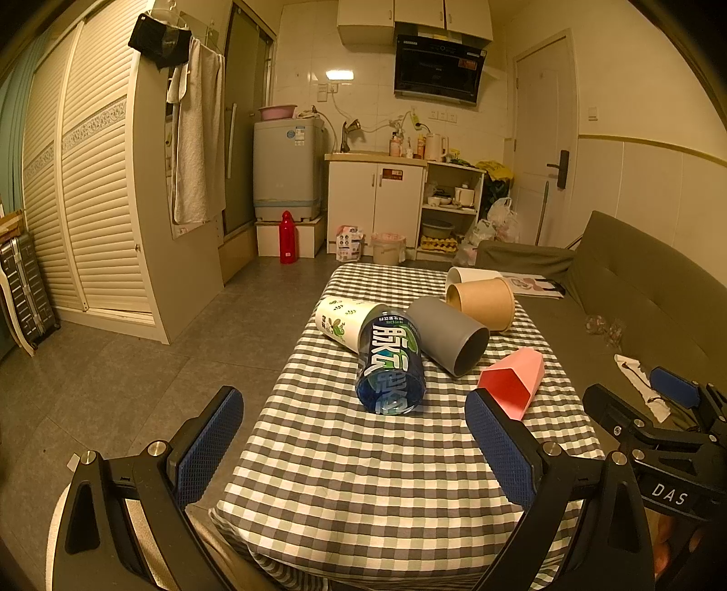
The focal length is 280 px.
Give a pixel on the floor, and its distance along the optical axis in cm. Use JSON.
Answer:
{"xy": [182, 346], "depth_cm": 111.7}

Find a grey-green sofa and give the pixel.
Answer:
(636,291)

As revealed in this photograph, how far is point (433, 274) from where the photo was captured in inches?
24.33

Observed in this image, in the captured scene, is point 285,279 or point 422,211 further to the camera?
point 422,211

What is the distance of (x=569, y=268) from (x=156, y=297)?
1.959m

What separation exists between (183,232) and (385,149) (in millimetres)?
1768

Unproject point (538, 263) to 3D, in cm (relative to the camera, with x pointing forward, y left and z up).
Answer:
(115.8, -92.4, 23.7)

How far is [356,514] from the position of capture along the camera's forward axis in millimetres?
177

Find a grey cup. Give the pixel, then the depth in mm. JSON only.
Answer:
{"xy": [450, 334], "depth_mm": 307}

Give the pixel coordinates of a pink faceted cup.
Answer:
[516,382]

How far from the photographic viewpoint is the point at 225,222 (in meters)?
1.627

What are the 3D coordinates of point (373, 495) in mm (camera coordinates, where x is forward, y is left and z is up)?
(193, -17, -150)

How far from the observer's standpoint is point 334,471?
8.39 inches

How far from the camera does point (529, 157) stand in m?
1.576

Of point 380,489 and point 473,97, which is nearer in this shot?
point 380,489

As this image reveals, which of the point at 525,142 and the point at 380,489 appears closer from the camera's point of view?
the point at 380,489

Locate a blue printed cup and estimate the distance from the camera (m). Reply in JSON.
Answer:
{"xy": [391, 364], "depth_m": 0.245}

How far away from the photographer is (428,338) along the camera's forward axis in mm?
330

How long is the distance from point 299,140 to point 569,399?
203.0cm

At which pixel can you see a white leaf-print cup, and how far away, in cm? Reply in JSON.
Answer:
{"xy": [343, 321], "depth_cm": 33.6}

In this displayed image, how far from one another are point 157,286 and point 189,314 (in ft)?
0.962

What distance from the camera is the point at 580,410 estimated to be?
25.5 cm

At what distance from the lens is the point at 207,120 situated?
1029mm
